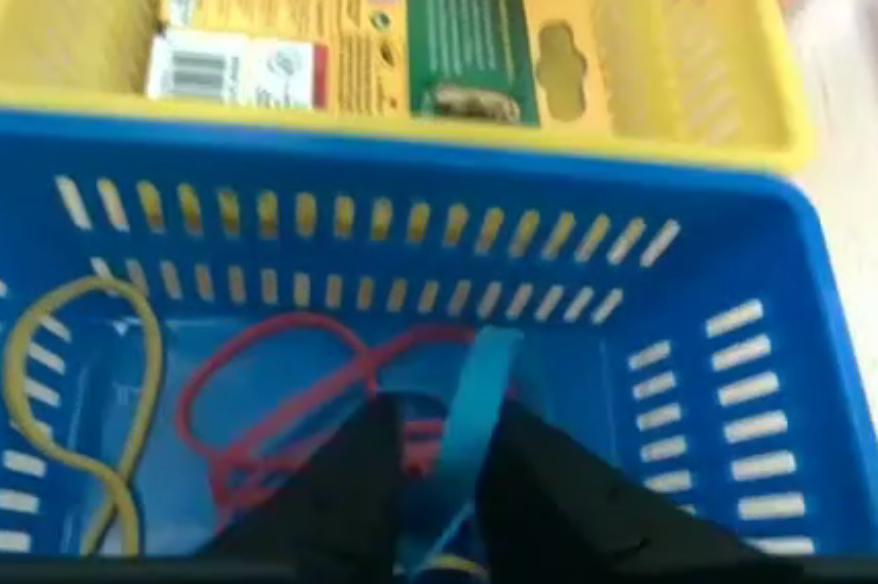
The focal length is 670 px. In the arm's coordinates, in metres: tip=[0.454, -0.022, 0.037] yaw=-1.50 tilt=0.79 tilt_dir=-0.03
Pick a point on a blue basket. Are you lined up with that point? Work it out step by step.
Blue basket: pixel (652, 264)
Where the gripper would land if lowered vertically: (407, 473)
Error right in the picture ≈ 0.048 m
Error up in the picture ≈ 0.037 m
Picture right, in the arm's axes = (cos(yaw), sin(yaw)) = (cos(-1.50), sin(-1.50)) = (0.071, -0.997)
Picture up, in the arm's axes = (-sin(yaw), cos(yaw)) = (0.997, 0.071)
Move = error right × picture right + error up × picture up = 0.048 × (0.071, -0.997) + 0.037 × (0.997, 0.071) = (0.040, -0.045) m
Goal = tip + move = (0.454, -0.022) + (0.040, -0.045) = (0.494, -0.067) m
Length of the move = √(0.040² + (-0.045)²) = 0.060 m
Lined up (within 0.02 m)? 0.060 ≥ 0.02, so no
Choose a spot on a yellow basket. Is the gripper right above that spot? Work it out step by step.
Yellow basket: pixel (702, 83)
Where the gripper would land if lowered vertically: (407, 473)
Error right in the picture ≈ 0.062 m
Error up in the picture ≈ 0.078 m
Picture right, in the arm's axes = (cos(yaw), sin(yaw)) = (cos(-1.50), sin(-1.50)) = (0.071, -0.997)
Picture up, in the arm's axes = (-sin(yaw), cos(yaw)) = (0.997, 0.071)
Move = error right × picture right + error up × picture up = 0.062 × (0.071, -0.997) + 0.078 × (0.997, 0.071) = (0.082, -0.056) m
Goal = tip + move = (0.454, -0.022) + (0.082, -0.056) = (0.536, -0.078) m
Length of the move = √(0.082² + (-0.056)²) = 0.099 m
Lined up (within 0.02 m)? 0.099 ≥ 0.02, so no
